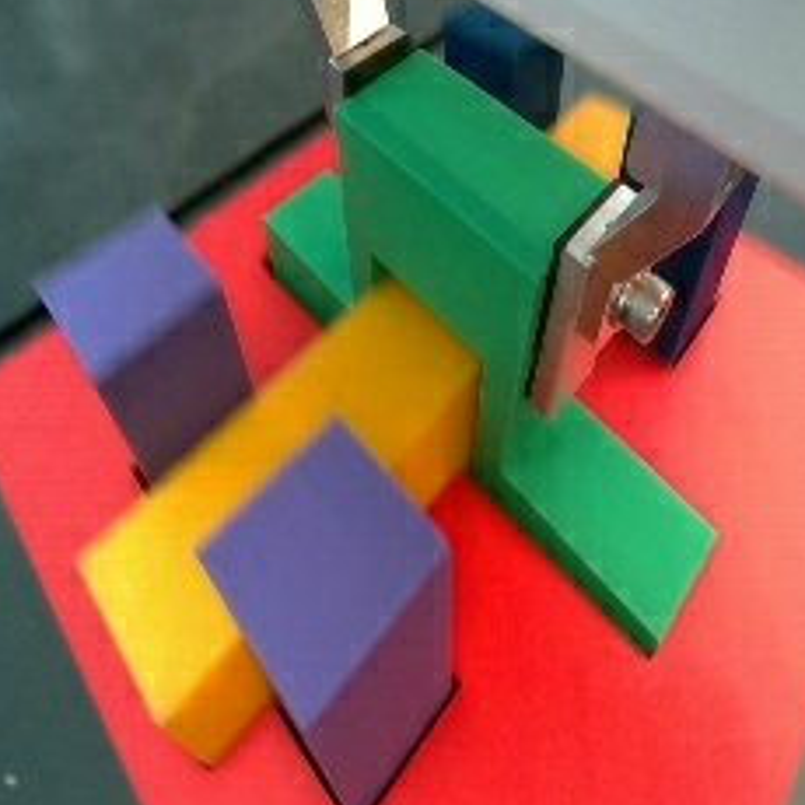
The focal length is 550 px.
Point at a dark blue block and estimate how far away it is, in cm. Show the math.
Pixel: (502, 57)
Edge pixels: (446, 21), (557, 95)
Size in the image = sqrt((557 - 446)^2 + (95 - 21)^2) = 133 px
Physical size ≈ 4.2 cm
Depth = focal length * physical size / size in the image = 550 * 4.2 / 133 = 17.4 cm
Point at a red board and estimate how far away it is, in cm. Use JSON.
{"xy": [771, 425], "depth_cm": 16.4}
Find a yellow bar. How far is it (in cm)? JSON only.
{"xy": [390, 369], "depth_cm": 14.2}
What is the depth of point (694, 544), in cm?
14.1
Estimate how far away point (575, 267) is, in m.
0.104
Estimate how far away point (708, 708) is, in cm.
12.6
